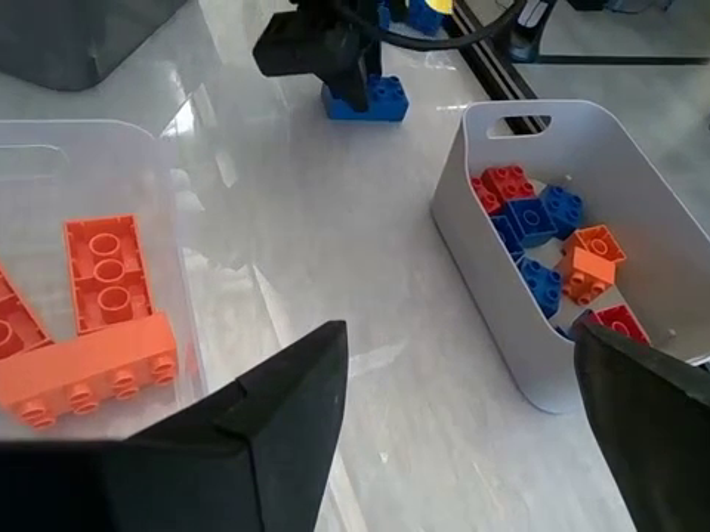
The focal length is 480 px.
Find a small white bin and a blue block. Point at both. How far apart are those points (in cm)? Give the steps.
Small white bin: at (694, 303), depth ~ 32.0 cm
Blue block: at (525, 212), depth ~ 35.1 cm
Gap in the image plane ~ 12.4 cm
Depth gap = 35.1 - 32.0 = 3.1 cm
Total distance = sqrt(gap in the image plane**2 + depth gap**2) = sqrt(12.4**2 + 3.1**2) = 12.8 cm
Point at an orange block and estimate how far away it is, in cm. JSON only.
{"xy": [52, 382], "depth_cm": 18.4}
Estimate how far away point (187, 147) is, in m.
0.319
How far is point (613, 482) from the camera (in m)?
0.285
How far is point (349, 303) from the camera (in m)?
0.294
